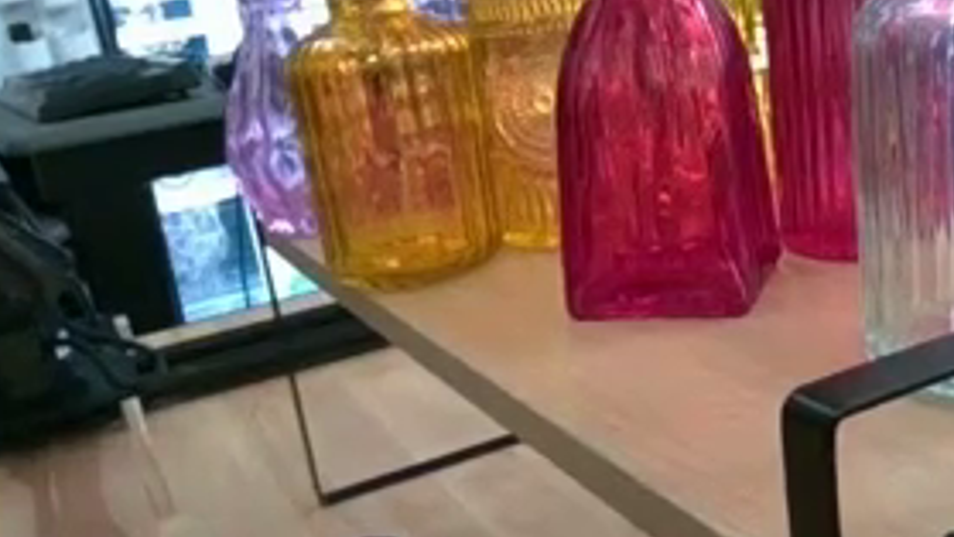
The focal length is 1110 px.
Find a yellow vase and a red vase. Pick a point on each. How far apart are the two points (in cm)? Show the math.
Yellow vase: at (381, 70), depth ≈ 34.2 cm
Red vase: at (668, 234), depth ≈ 29.4 cm
Gap across the image ≈ 10.2 cm
Depth gap = 34.2 - 29.4 = 4.8 cm
Distance = √(gap across the image² + depth gap²) = √(10.2² + 4.8²) = 11.3 cm
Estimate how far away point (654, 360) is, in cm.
27.4
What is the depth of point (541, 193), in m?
0.371
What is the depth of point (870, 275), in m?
0.241
